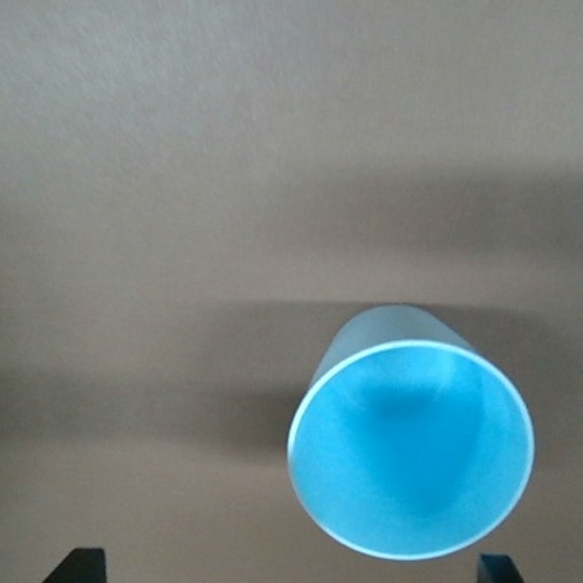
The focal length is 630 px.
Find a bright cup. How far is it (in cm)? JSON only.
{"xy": [412, 433], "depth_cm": 27.1}
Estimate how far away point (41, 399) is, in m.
0.28
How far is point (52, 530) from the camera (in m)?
0.30
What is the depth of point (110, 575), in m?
0.31
